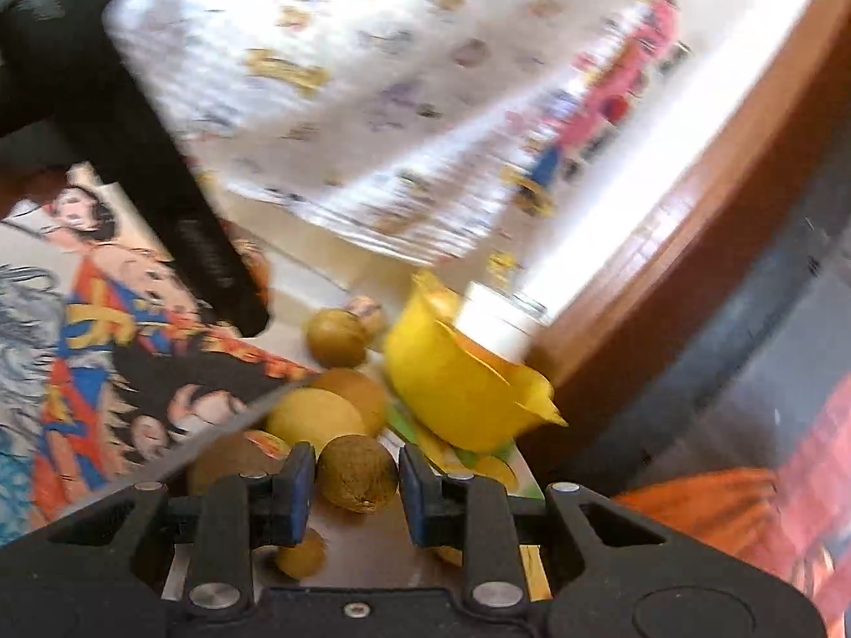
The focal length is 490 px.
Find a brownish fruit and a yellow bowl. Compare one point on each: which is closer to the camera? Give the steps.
Brownish fruit: at (357, 473), depth ≈ 13.8 cm
Yellow bowl: at (475, 406), depth ≈ 42.6 cm
Comparison: 13.8 < 42.6
Answer: brownish fruit
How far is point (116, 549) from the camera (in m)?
0.06
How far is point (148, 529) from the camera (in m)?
0.07
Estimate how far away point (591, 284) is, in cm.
56.4
